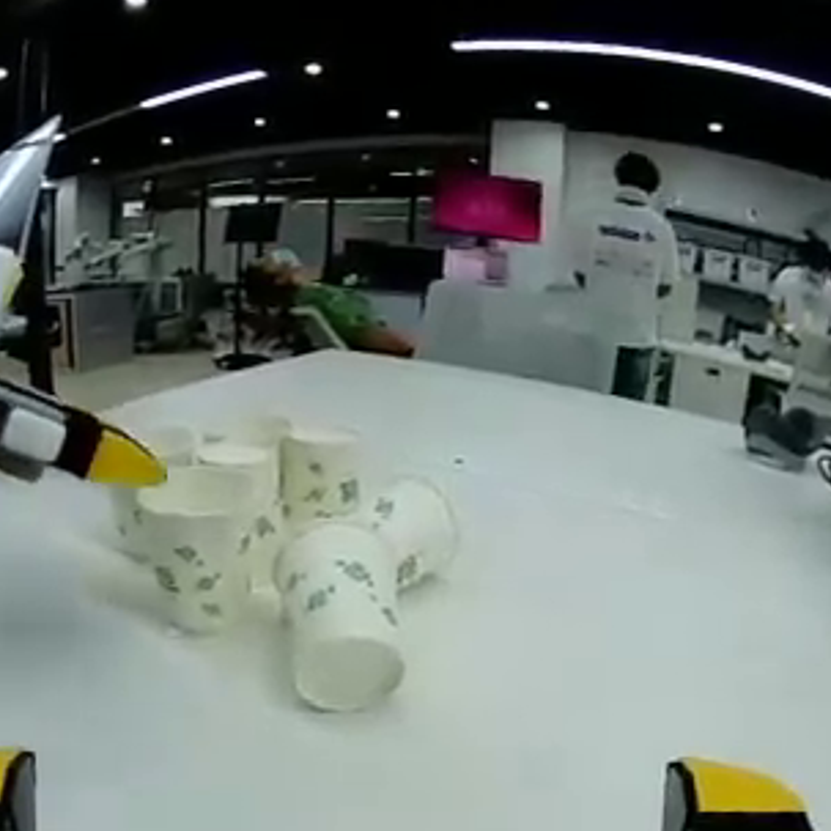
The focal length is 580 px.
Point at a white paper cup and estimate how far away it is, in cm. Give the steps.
Position in the image: (412, 519)
Opposite edges: (394, 483), (437, 575)
Apparent size = √((437 - 394)² + (575 - 483)²) = 102 px
True size ≈ 6.7 cm
Distance from the camera = focal length × true size / apparent size = 580 × 6.7 / 102 = 38.1 cm
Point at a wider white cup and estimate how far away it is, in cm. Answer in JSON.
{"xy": [174, 440], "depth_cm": 42.0}
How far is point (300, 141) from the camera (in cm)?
499.2
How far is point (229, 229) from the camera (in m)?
4.277
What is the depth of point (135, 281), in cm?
493.4
